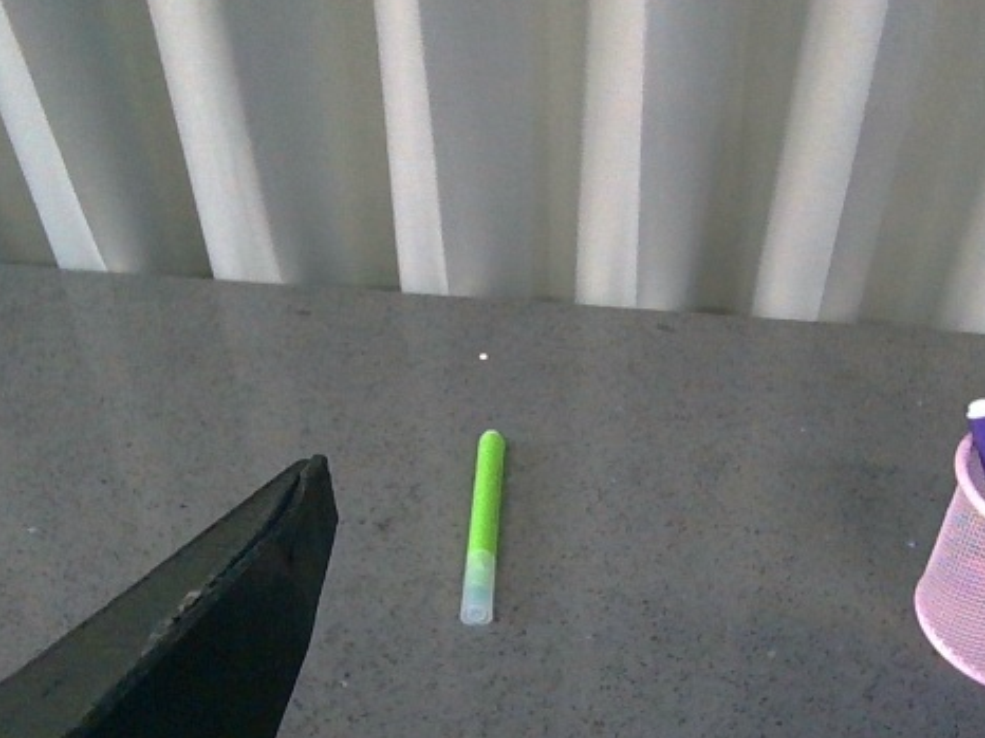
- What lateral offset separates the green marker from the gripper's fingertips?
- Left: 6.5 centimeters
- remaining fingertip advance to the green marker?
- About 22.7 centimeters
